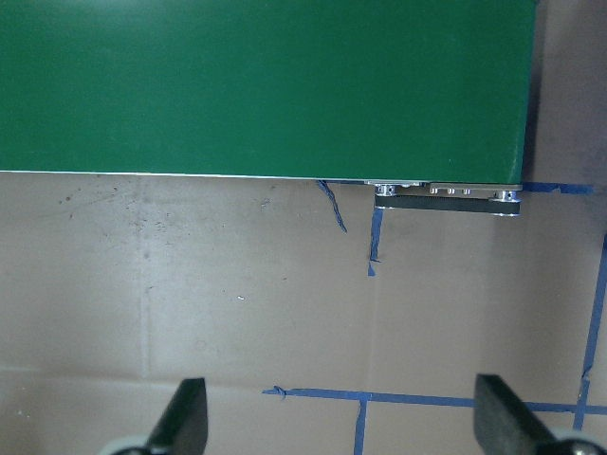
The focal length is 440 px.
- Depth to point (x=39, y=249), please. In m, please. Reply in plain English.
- It's 0.482 m away.
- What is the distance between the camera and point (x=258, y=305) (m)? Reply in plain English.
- Its depth is about 0.480 m.
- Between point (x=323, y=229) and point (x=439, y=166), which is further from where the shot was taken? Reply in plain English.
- Point (x=323, y=229).
